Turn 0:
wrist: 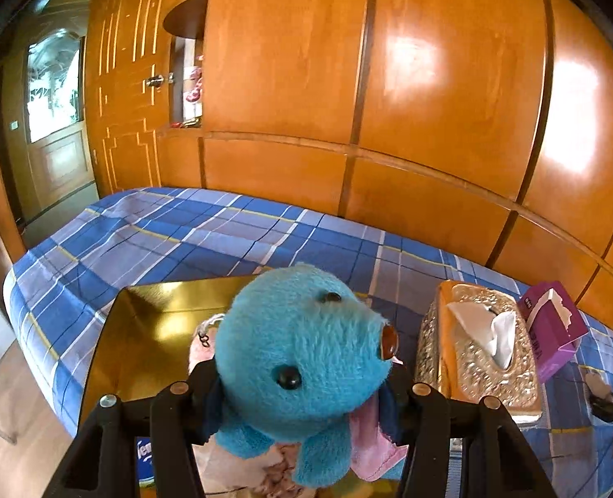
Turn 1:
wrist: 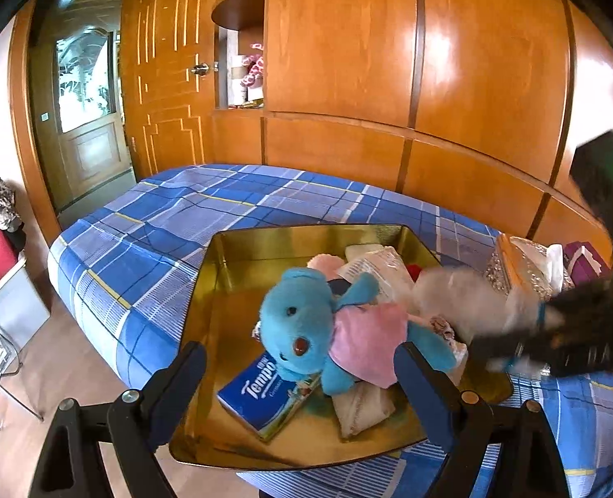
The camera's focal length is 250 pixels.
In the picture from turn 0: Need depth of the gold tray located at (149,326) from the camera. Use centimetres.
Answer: 27.5
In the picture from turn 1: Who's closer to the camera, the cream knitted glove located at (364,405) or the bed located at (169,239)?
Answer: cream knitted glove
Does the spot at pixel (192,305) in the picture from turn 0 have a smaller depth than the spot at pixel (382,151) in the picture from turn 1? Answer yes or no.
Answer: yes
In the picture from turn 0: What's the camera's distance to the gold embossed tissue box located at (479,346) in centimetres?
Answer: 17.3
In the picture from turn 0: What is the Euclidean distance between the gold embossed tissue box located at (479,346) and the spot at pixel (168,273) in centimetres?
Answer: 42.5
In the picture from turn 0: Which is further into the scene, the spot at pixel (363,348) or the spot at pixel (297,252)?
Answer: spot at pixel (297,252)
